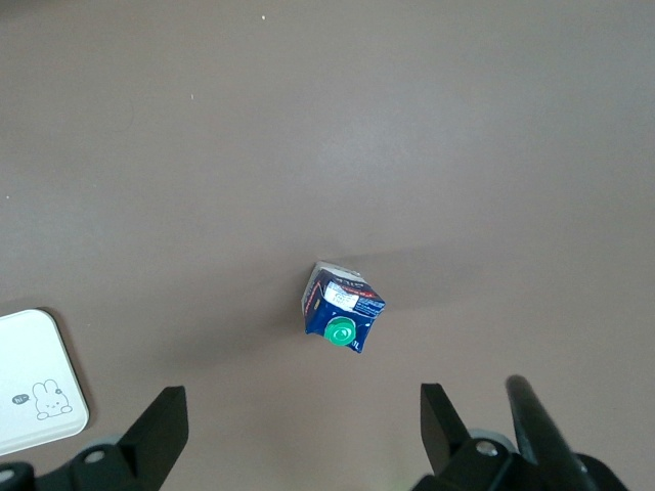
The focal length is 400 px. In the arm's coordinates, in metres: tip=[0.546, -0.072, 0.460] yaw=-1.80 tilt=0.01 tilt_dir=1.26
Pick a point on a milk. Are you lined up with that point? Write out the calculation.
Milk: at (342, 307)
Spot straight below the gripper: (323, 250)
Error right in the picture ≈ 0.023 m
Error up in the picture ≈ -0.037 m
Picture right, in the arm's axes = (cos(yaw), sin(yaw)) = (cos(-1.80), sin(-1.80)) = (-0.227, -0.974)
Picture up, in the arm's axes = (-sin(yaw), cos(yaw)) = (0.974, -0.227)
Move = error right × picture right + error up × picture up = 0.023 × (-0.227, -0.974) + (-0.037) × (0.974, -0.227) = (-0.041, -0.014) m
New position = tip + move = (0.546, -0.072) + (-0.041, -0.014) = (0.505, -0.086) m
Length of the move = √((-0.041)² + (-0.014)²) = 0.043 m
Lined up (within 0.02 m)? 0.043 ≥ 0.02, so no
